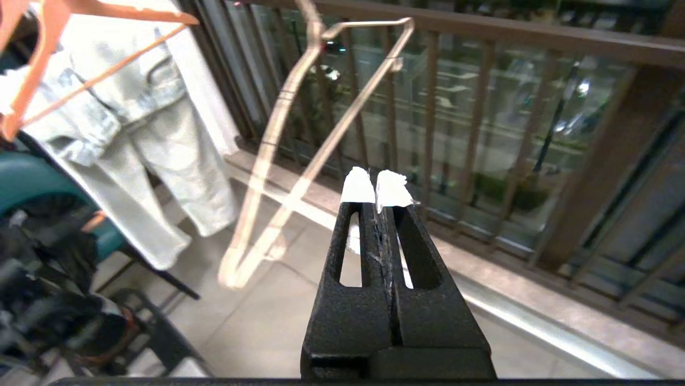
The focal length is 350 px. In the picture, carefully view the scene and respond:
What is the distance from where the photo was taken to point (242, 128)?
167.4cm

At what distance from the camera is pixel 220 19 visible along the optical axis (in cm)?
118.8

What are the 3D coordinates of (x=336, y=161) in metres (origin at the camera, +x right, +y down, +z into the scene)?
(-0.033, -0.130, 1.395)

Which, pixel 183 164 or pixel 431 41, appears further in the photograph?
pixel 183 164

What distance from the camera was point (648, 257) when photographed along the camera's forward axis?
2.765ft

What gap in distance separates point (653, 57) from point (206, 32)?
1.30 m

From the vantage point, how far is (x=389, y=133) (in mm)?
1067

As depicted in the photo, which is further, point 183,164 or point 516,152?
point 183,164

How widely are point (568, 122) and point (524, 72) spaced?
0.15m

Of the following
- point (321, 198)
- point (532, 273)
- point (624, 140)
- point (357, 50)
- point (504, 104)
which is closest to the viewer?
point (624, 140)

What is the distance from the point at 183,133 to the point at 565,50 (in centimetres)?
93.0

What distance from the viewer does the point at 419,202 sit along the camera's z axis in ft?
4.09

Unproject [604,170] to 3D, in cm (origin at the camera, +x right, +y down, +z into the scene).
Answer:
(56.2, -5.0, 74.2)

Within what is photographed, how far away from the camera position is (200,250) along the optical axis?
1.77 metres

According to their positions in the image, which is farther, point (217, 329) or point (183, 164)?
point (217, 329)

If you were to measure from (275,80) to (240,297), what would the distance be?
0.96 metres

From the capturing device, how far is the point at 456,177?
3.465 feet

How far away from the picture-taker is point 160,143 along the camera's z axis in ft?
3.19

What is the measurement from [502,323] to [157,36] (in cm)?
140.5

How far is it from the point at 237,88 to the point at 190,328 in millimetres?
1067

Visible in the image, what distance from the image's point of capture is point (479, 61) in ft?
2.40

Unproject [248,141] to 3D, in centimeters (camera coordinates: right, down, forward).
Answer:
(-47.5, -26.0, 170.8)

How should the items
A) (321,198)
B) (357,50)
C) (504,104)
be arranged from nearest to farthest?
(504,104), (357,50), (321,198)
